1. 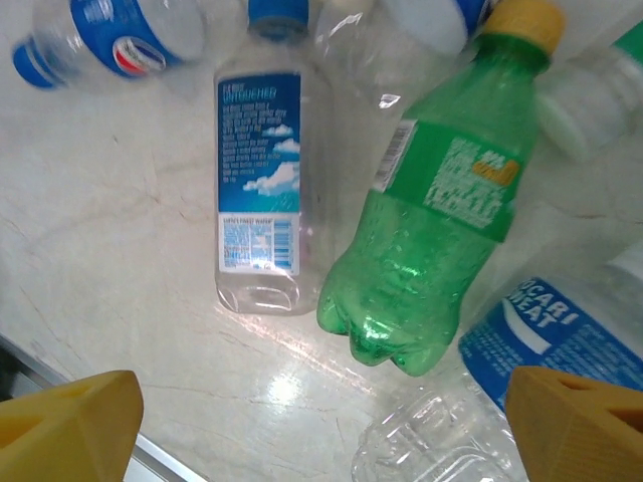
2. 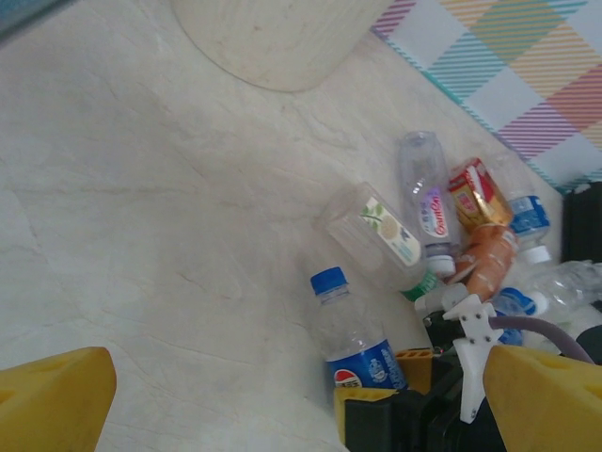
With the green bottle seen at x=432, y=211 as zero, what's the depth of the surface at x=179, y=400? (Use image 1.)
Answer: 10.7 centimetres
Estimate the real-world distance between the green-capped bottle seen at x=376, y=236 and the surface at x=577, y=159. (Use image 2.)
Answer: 54.2 centimetres
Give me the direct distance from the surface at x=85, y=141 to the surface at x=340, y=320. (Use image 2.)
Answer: 26.6 centimetres
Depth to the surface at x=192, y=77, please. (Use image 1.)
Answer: 24.9 centimetres
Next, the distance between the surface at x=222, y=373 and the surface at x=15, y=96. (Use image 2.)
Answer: 28.4 centimetres
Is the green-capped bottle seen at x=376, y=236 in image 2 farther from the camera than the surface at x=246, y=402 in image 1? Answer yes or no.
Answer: Yes
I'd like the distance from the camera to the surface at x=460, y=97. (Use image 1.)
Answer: 15.2 centimetres
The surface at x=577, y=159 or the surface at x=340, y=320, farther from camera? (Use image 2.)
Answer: The surface at x=577, y=159
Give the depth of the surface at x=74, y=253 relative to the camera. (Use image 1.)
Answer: 28.1 centimetres
